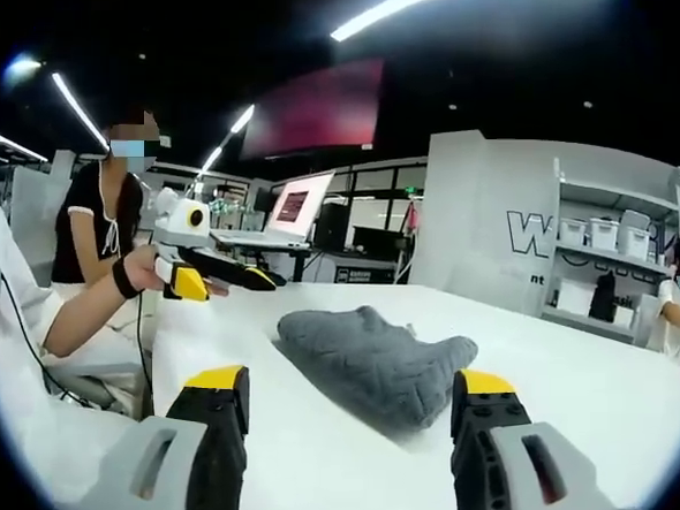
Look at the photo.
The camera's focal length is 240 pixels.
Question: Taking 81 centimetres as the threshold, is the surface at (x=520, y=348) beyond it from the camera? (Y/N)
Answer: N

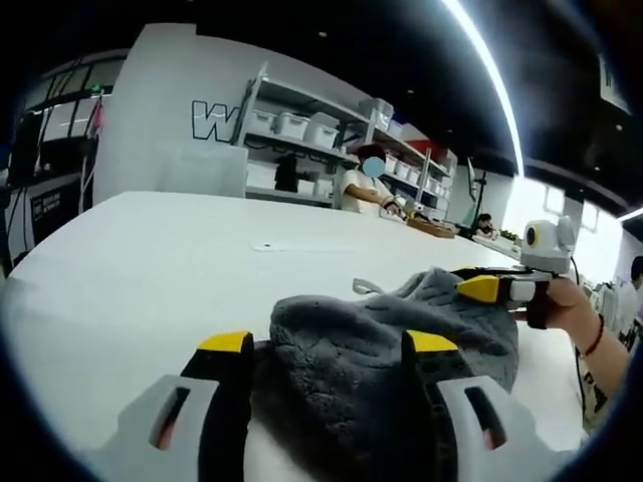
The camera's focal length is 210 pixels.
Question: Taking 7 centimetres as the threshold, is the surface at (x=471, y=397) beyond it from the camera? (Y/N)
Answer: N

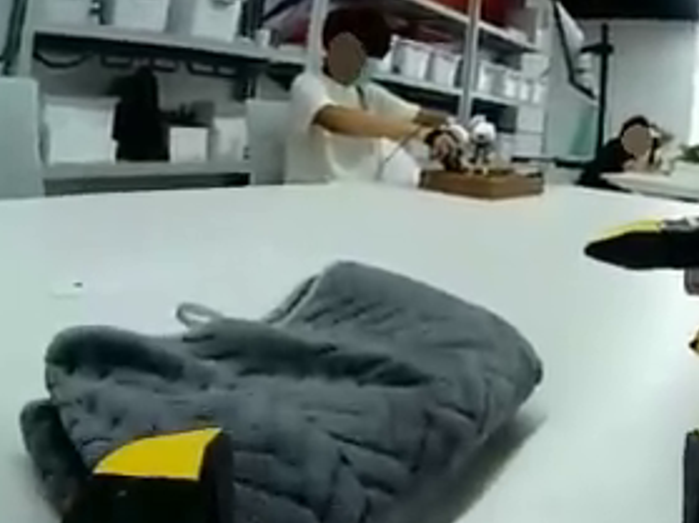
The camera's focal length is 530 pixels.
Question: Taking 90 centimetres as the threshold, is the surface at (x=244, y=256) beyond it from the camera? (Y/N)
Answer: N

